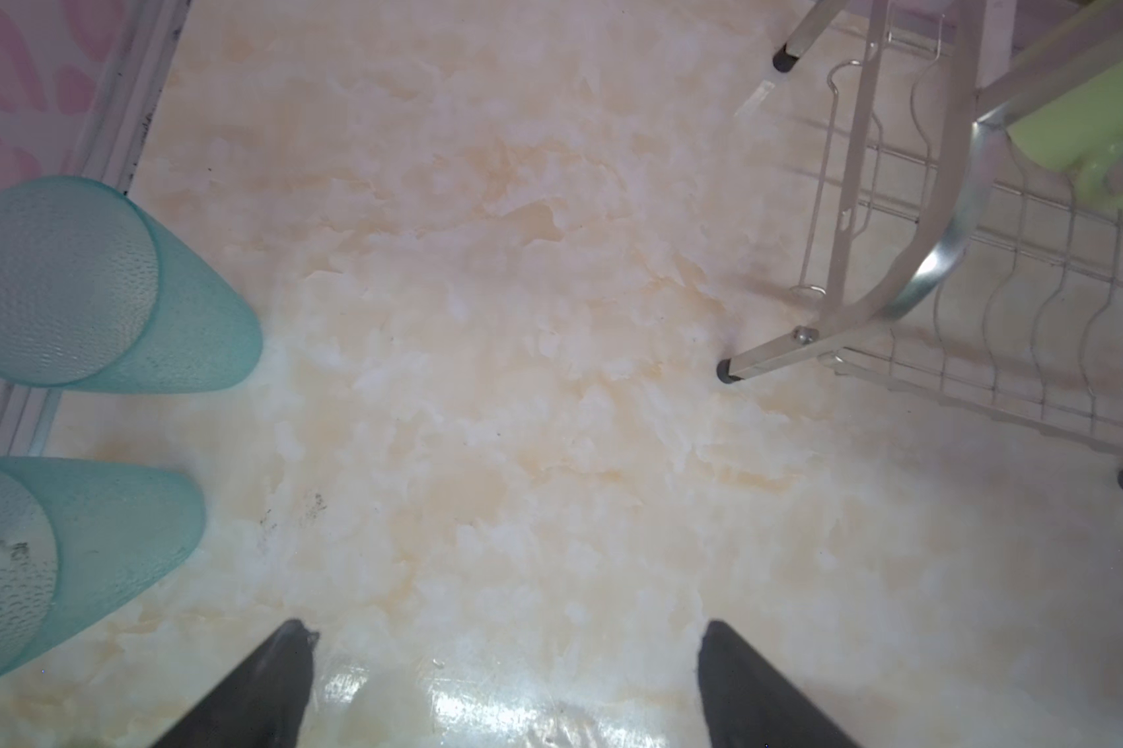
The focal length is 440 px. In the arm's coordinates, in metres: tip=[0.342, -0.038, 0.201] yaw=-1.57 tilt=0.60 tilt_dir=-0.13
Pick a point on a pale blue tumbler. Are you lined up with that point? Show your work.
Pale blue tumbler: pixel (22, 544)
Going straight down, the gripper lands at: (471, 520)
Gap right in the image ≈ -0.167 m
Gap up in the image ≈ 0.009 m, after correcting for the viewing angle (in raw pixels, the point is below the landing spot)
Image right, in the arm's axes = (cos(yaw), sin(yaw)) = (cos(-1.57), sin(-1.57)) = (0.001, -1.000)
Image up, in the arm's axes = (-sin(yaw), cos(yaw)) = (1.000, 0.001)
Move = gap right × image right + gap up × image up = -0.167 × (0.001, -1.000) + 0.009 × (1.000, 0.001) = (0.009, 0.167) m
Target = tip + move = (0.342, -0.038) + (0.009, 0.167) = (0.351, 0.129) m
Distance to move = √(0.009² + 0.167²) = 0.167 m
Lined up (within 0.02 m)? 0.167 ≥ 0.02, so no
